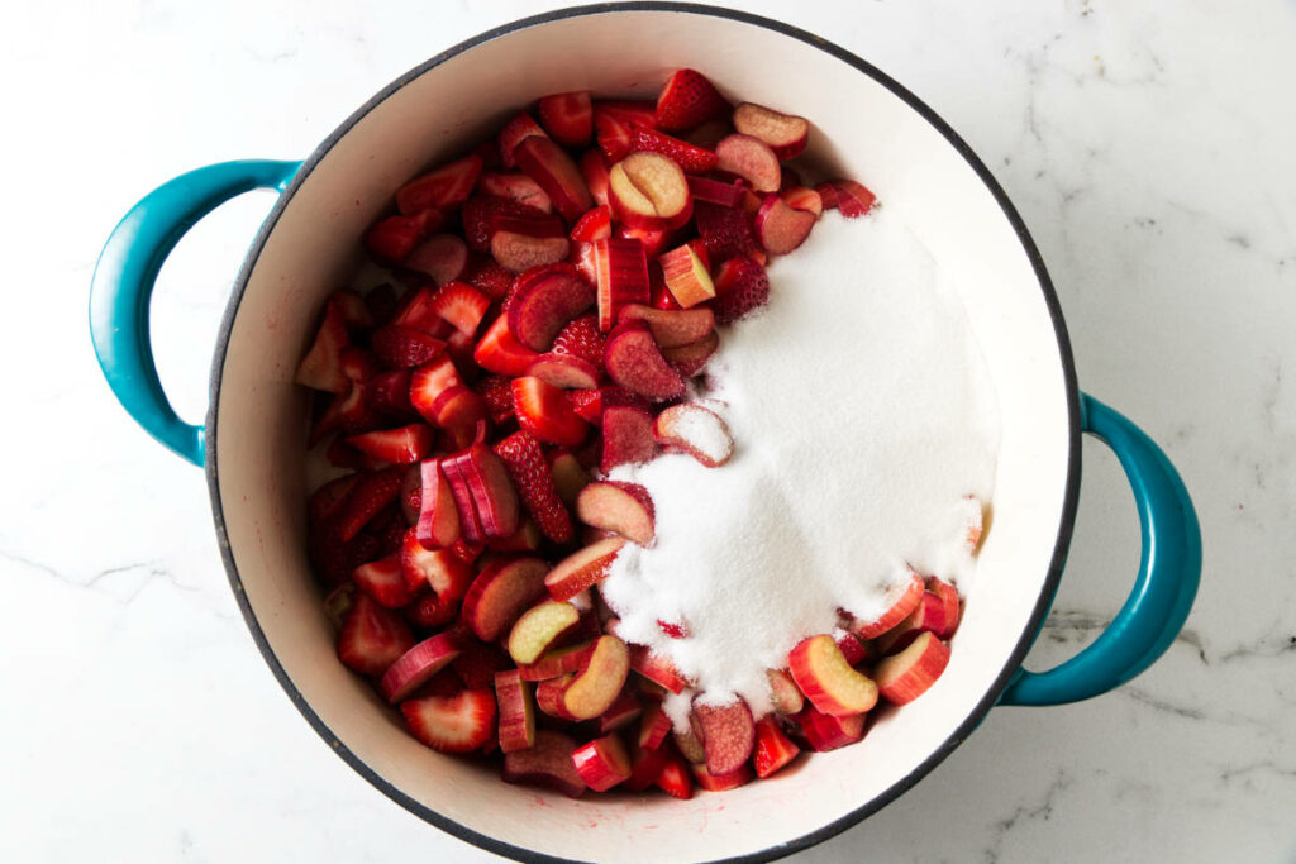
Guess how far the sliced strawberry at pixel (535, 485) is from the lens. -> 0.433 m
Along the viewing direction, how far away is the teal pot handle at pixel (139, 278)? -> 0.393 m
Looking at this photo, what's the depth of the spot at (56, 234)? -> 0.490 m
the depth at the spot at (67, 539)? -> 0.489 m
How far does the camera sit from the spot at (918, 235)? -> 0.465 m
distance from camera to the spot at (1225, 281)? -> 0.486 m
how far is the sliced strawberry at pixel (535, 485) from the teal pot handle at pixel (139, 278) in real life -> 0.135 m
